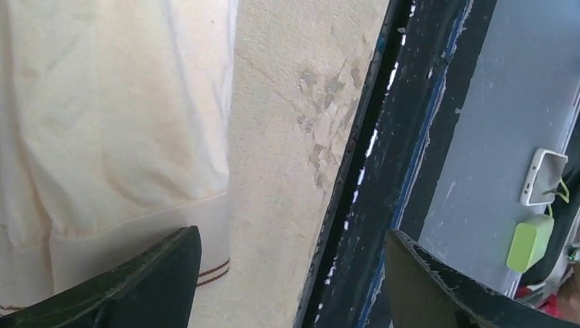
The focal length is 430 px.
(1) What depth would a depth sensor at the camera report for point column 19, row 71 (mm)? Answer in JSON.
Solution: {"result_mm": 115}
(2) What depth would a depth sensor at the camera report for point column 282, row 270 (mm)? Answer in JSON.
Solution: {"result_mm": 257}
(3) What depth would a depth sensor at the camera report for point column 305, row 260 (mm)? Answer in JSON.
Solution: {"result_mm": 272}
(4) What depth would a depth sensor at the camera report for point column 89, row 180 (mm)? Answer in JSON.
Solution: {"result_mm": 132}
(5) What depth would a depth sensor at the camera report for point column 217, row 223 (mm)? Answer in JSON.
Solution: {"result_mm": 169}
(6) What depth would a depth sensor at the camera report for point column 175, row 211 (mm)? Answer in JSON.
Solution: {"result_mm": 156}
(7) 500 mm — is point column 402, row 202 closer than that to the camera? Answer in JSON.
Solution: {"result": true}
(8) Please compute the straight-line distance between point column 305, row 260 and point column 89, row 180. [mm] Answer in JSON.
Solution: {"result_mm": 166}
